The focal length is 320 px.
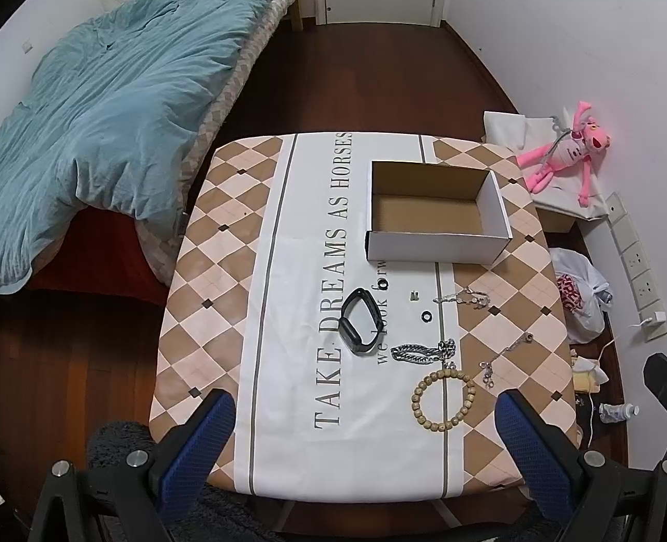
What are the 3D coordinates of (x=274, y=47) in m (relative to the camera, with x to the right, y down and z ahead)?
(-0.431, -1.511, 1.723)

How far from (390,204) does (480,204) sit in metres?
0.14

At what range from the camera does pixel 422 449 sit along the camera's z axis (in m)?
0.31

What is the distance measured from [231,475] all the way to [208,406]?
298 millimetres

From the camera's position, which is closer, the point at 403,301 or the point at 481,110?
the point at 403,301

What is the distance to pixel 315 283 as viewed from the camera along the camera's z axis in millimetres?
414

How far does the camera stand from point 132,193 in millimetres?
432

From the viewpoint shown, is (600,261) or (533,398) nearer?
(533,398)

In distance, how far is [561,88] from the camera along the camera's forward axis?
796 mm

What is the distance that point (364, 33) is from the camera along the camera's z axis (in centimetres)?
176.8

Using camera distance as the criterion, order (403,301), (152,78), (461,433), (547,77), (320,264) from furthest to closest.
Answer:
(547,77)
(152,78)
(320,264)
(403,301)
(461,433)

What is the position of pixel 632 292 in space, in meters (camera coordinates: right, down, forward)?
(0.839, 0.037, 0.594)

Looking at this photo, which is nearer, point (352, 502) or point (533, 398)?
point (352, 502)

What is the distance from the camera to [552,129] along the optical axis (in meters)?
0.86

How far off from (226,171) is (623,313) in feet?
3.55

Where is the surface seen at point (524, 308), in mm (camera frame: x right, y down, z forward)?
(262, 47, 377)

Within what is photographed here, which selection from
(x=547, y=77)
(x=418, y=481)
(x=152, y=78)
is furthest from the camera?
(x=547, y=77)

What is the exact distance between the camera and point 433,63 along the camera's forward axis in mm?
1526

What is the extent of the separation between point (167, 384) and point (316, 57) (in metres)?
1.89

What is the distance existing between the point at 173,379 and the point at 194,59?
2.203 ft

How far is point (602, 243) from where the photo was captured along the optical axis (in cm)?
73.1

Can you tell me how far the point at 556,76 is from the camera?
802 millimetres

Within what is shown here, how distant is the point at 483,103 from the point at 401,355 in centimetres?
152.6
